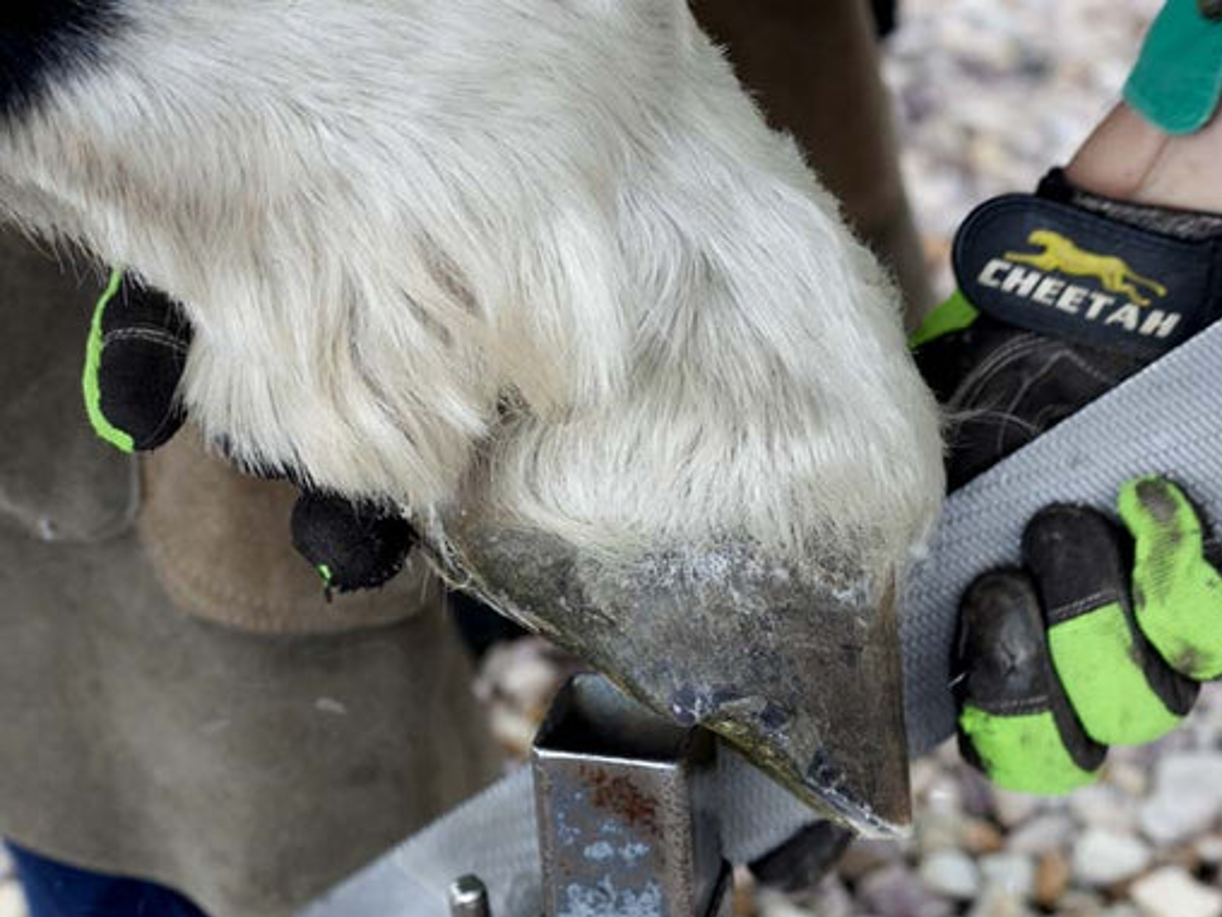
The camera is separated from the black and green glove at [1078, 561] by 68.7 centimeters.
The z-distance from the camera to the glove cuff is 70.9 centimeters.
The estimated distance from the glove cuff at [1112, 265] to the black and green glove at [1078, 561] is 7.7 centimeters.
